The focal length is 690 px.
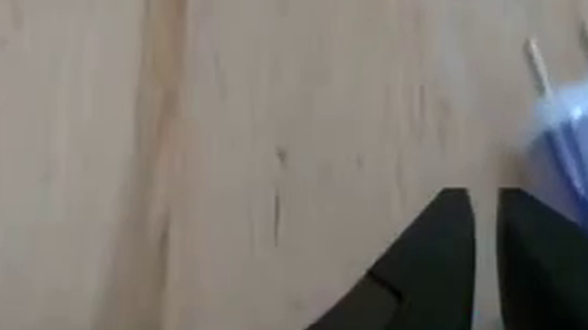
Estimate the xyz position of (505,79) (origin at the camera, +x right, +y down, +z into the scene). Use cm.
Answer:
(4.8, -1.9, 15.1)

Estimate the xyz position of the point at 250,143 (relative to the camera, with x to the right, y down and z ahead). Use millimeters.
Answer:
(-9, -5, 156)

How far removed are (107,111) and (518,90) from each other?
92 millimetres

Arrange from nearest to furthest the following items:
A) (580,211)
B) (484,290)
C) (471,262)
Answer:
(471,262), (580,211), (484,290)

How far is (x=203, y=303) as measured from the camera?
5.79 inches

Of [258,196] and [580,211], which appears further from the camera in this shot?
[258,196]

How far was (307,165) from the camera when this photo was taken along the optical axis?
15.2 cm

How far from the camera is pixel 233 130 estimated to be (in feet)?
0.52

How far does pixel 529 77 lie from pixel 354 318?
0.10m

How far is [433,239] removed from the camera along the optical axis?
83mm

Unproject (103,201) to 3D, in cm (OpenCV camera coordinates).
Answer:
(-3.9, 0.7, 15.6)

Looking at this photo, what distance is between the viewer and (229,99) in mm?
159

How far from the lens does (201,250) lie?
0.15 metres

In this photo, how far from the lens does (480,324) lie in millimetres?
138

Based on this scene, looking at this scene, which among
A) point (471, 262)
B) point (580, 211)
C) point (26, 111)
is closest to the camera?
point (471, 262)

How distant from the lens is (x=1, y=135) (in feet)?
0.54

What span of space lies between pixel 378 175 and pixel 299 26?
4.1 cm

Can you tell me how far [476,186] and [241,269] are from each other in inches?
2.03

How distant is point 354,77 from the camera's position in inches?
6.15

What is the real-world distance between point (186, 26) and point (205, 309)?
0.212ft

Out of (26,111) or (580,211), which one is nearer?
(580,211)

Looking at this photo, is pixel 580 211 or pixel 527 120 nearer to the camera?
pixel 580 211

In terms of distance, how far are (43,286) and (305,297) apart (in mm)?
53
